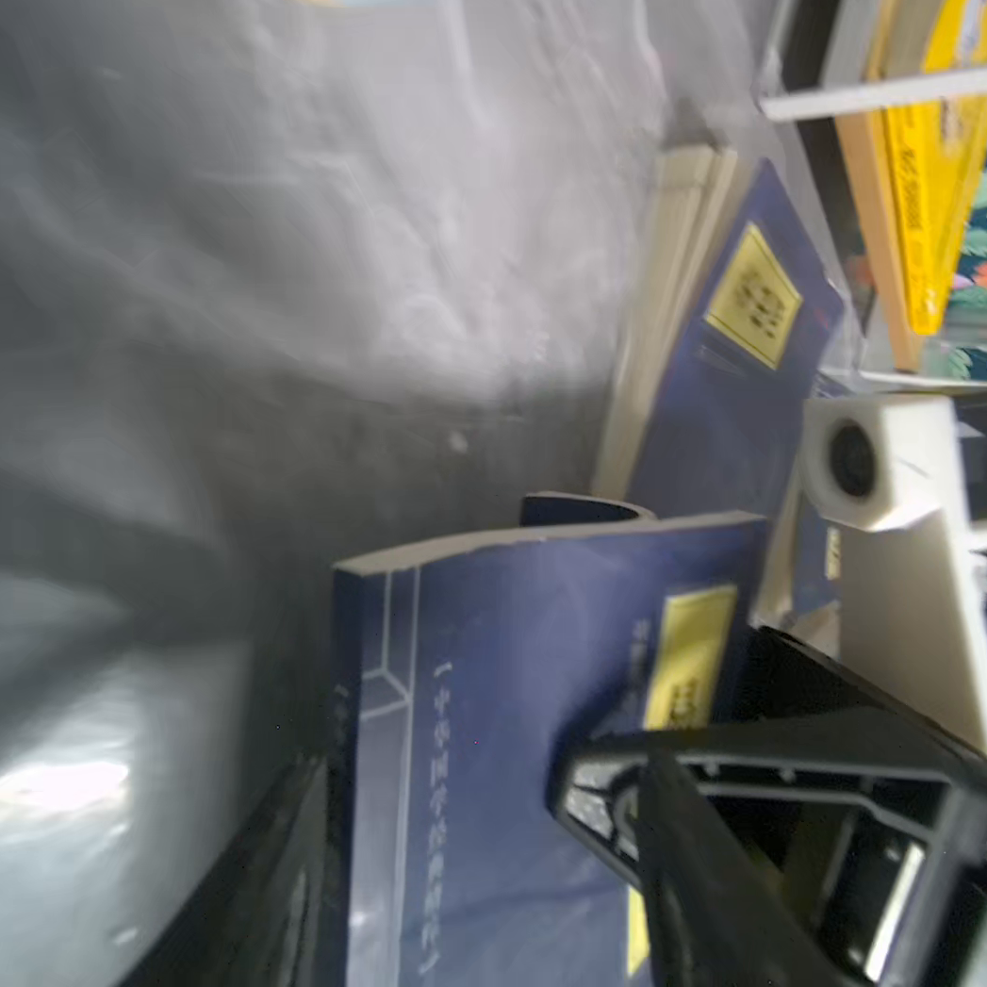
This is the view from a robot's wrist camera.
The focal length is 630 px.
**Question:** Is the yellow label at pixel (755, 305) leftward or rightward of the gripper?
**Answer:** right

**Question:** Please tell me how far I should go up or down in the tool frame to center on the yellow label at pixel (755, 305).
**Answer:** 24 millimeters up

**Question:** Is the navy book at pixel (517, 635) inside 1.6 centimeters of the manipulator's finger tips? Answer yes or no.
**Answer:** no

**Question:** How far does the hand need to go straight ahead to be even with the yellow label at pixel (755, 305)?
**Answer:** roughly 156 millimeters

